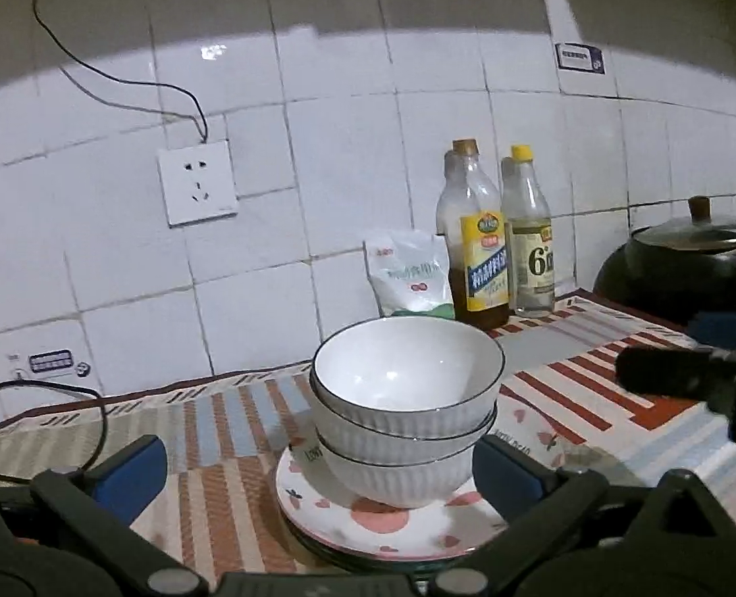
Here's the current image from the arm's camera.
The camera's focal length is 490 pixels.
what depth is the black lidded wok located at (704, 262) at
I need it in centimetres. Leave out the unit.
58.6
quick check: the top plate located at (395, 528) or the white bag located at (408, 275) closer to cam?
top plate
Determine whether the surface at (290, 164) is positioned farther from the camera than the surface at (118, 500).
yep
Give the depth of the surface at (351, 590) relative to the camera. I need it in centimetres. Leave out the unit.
5.7
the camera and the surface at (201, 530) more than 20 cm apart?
yep
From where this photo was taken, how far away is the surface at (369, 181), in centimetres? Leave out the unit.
64.2
